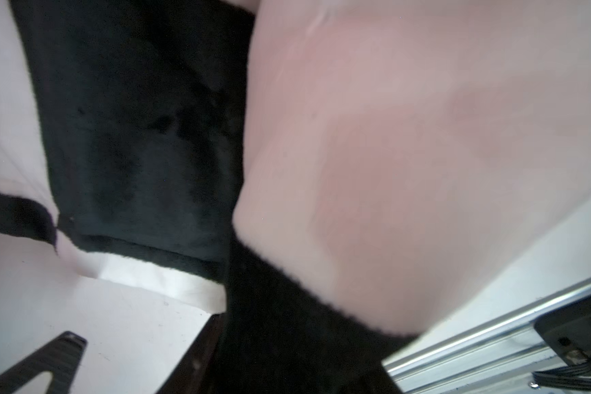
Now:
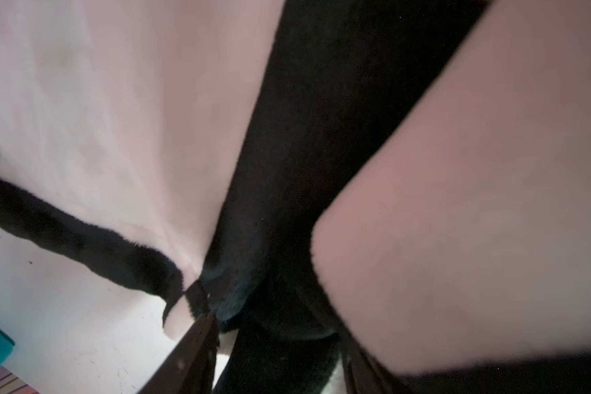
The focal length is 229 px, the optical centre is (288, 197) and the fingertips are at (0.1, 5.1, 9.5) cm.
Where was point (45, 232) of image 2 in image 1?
out of view
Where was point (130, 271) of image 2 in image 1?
[9, 220]
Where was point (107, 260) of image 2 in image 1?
out of view
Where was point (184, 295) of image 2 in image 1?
[58, 230]
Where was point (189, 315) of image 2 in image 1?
[71, 244]
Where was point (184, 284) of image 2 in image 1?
[54, 221]
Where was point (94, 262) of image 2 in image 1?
out of view
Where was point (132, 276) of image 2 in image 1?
[12, 224]
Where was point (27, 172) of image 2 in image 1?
out of view
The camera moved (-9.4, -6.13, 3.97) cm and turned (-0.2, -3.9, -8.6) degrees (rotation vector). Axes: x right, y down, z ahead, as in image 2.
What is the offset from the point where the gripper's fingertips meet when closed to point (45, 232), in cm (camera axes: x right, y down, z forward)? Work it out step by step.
In image 1: out of view, so can't triangulate
Estimated depth ~ 15.9 cm
Right of the camera ~ -16.9 cm
Down from the camera ~ 2.2 cm
Offset = (right, down, depth) - fingertips = (-16.9, 2.2, 15.9) - (0.1, 5.1, 9.5) = (-17.0, -2.9, 6.4) cm
Would the fingertips close on that exact spot? no
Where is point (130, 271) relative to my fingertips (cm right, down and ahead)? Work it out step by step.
In image 1: (9, 220)
Lens distortion: small
Corrected for the turn = (9, 220) rotated by (0.2, 3.9, 8.6) degrees = (45, 180)
Shift in y = 180 - 271 = -91 px
Pixels from centre = 180 - 197 = -17 px
Depth = (focal length * move down - pixels from centre * move ahead) / shift = (229 * (-6.13) - (-17) * 3.97) / (-91) = (-1403.77 - (-67.49)) / (-91) = -1336.28 / (-91) = 14.7 cm
Right of the camera ~ -10.2 cm
Down from the camera ~ 4.4 cm
Offset = (right, down, depth) - fingertips = (-10.2, 4.4, 14.7) - (0.1, 5.1, 9.5) = (-10.3, -0.7, 5.2) cm
Would the fingertips close on that exact spot? no
